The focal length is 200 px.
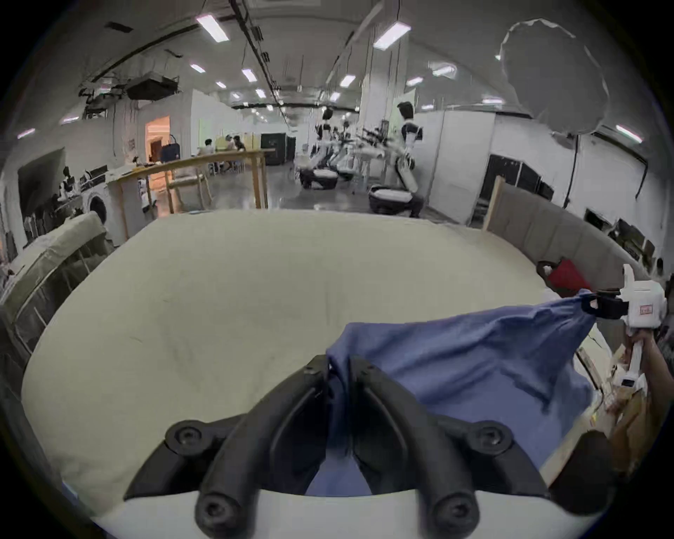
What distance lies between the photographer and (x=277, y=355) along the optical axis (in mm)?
285

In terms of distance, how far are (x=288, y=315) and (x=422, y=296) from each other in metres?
0.31

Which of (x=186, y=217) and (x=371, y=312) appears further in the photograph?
(x=186, y=217)

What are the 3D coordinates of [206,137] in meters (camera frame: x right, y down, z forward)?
(-4.387, -4.447, 4.761)

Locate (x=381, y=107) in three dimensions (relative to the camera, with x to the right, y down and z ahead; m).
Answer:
(1.224, -4.568, 4.283)

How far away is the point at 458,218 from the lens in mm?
2568

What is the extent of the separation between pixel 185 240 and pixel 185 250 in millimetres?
81

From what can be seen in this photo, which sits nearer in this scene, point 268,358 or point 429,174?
point 268,358

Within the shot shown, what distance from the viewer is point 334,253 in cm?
59.1

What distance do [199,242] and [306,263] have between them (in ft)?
1.33

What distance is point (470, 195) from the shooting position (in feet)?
7.46

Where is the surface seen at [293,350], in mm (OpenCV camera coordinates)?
(-69, 129, 299)

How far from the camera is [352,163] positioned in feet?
14.52

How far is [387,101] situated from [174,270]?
20.737 ft

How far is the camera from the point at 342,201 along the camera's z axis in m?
2.93

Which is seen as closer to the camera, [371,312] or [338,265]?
[371,312]

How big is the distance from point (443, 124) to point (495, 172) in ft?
5.80

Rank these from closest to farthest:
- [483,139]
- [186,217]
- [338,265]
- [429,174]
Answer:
1. [338,265]
2. [186,217]
3. [483,139]
4. [429,174]

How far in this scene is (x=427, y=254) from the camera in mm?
659

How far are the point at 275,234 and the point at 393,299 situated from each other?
1.486 feet

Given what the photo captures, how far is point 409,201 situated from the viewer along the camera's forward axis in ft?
7.55

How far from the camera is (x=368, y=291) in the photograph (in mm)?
453

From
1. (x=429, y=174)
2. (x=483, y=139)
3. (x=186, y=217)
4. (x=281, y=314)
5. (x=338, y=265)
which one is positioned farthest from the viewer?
(x=429, y=174)
